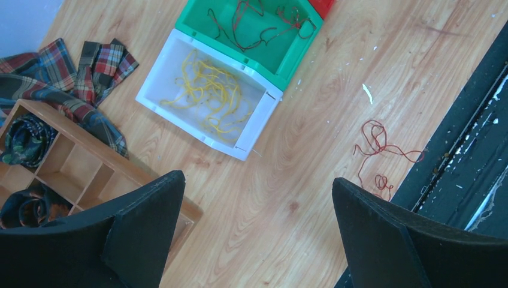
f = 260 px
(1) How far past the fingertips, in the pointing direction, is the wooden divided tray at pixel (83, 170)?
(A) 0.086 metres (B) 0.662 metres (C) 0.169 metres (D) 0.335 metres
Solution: (C)
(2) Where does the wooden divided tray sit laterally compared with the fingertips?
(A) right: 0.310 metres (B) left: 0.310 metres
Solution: (B)
